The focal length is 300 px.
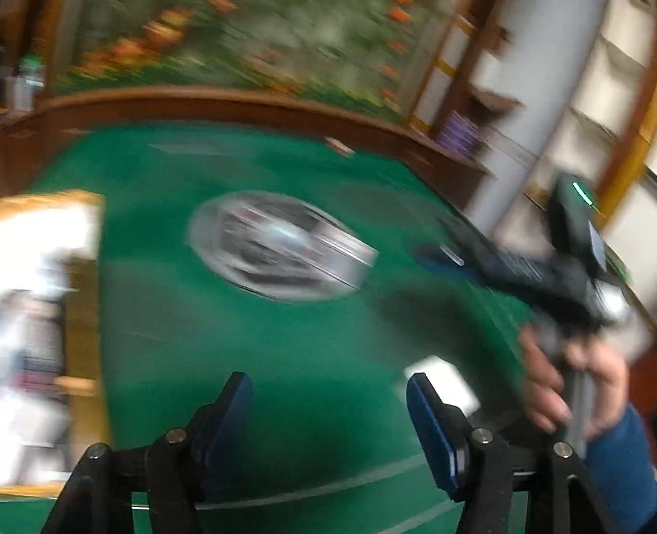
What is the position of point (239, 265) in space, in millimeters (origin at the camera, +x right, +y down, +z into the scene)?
(-86, -3, 280)

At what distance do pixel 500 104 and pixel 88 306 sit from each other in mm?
1866

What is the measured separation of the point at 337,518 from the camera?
0.132 meters

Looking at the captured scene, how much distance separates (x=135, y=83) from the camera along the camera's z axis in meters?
0.862

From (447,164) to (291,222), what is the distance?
1.360 metres

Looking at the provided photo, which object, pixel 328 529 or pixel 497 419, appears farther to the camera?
pixel 497 419

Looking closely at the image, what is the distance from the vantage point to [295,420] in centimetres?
18.0

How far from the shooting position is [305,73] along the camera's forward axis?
110.9 cm

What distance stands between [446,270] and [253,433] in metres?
0.168

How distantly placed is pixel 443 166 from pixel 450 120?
10.84 inches

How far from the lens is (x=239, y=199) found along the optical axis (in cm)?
37.9

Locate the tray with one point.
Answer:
[91, 280]

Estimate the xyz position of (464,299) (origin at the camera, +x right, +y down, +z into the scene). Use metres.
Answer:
(0.183, 0.041, 0.368)

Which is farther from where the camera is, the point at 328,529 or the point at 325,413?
the point at 325,413

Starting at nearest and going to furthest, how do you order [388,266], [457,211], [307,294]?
[307,294] < [388,266] < [457,211]

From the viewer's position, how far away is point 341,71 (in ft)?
3.757

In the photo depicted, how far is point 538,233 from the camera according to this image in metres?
1.209

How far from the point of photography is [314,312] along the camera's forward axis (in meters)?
0.264
